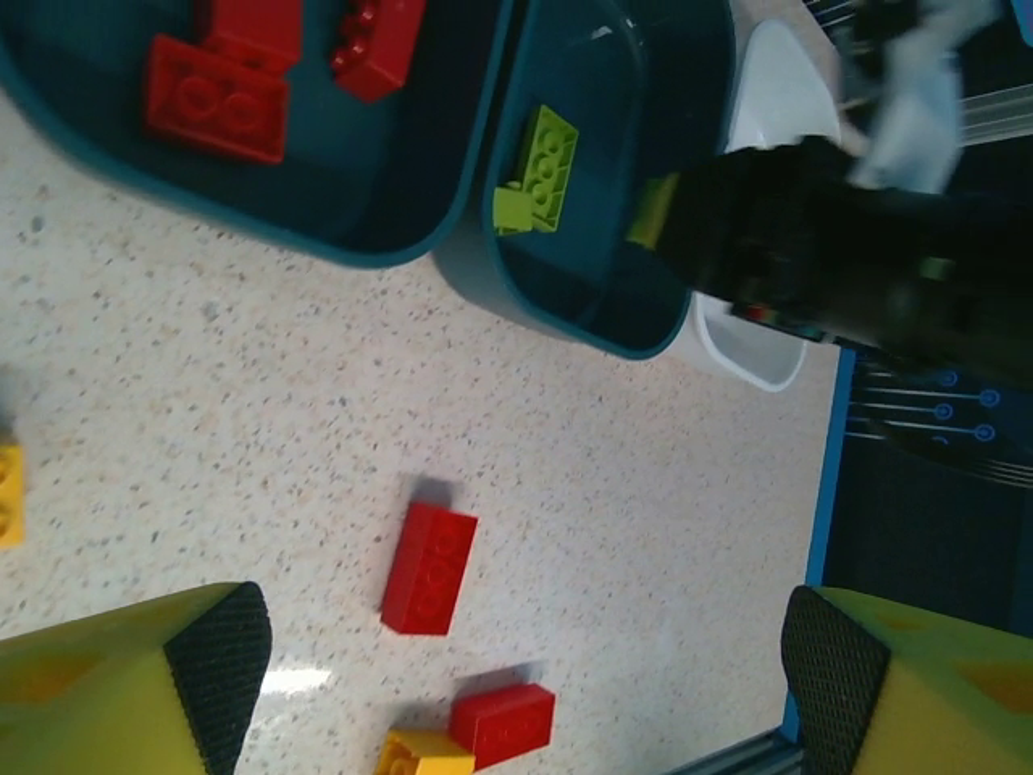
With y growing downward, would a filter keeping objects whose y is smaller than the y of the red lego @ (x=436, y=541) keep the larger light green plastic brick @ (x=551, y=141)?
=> Yes
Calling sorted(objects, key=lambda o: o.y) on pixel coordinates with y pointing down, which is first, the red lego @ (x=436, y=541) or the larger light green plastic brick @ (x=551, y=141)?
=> The larger light green plastic brick
